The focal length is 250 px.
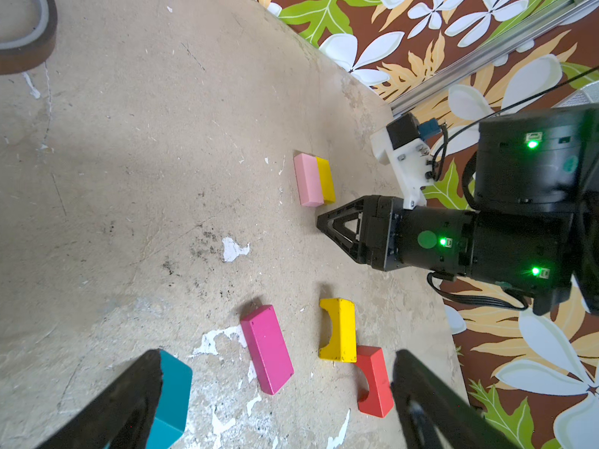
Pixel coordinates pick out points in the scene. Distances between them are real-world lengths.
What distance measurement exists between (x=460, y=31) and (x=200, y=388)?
73.2 centimetres

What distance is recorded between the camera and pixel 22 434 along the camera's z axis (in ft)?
0.372

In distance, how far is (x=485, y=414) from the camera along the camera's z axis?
62.3 cm

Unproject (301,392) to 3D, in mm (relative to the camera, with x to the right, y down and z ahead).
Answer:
(1, 151, 248)

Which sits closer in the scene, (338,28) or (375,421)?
(375,421)

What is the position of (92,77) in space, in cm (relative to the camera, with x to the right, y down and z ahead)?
(-15.1, -10.0, 17.2)

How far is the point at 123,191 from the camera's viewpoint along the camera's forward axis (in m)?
0.170

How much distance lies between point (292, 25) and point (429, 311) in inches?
22.33

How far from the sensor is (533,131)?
0.171 metres

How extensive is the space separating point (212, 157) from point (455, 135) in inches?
25.23

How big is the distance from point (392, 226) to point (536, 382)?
590 millimetres

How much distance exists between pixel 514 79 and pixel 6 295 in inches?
33.52

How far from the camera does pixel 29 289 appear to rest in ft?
0.411

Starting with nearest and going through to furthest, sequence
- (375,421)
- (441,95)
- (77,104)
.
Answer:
(77,104), (375,421), (441,95)

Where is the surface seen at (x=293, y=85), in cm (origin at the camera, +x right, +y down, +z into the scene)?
(-1.1, -18.9, 36.8)

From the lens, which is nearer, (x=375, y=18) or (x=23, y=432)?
(x=23, y=432)

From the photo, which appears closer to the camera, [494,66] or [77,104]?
[77,104]

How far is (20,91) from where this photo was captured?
14.0 centimetres

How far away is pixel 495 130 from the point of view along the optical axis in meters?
0.184

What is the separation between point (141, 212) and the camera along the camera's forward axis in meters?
0.176

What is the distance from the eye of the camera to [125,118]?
18.3 centimetres

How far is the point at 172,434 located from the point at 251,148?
0.235 metres

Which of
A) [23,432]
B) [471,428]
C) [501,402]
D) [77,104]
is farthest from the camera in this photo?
[501,402]
